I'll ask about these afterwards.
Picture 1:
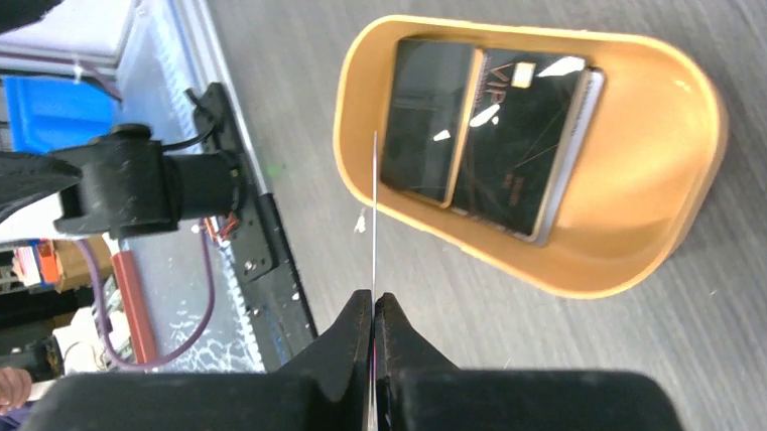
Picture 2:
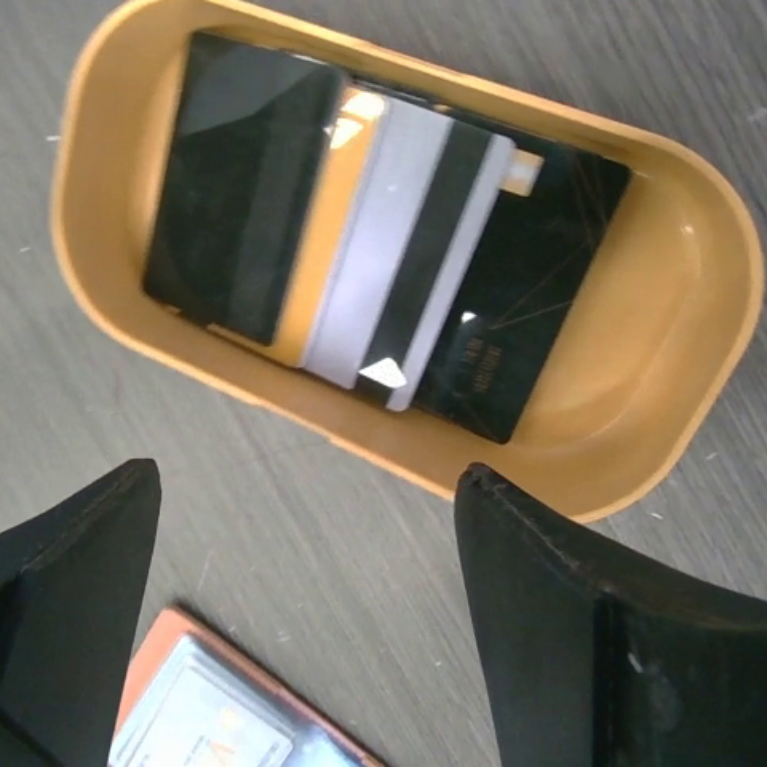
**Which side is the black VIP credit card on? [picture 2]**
Left

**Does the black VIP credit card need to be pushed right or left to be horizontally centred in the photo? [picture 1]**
Left

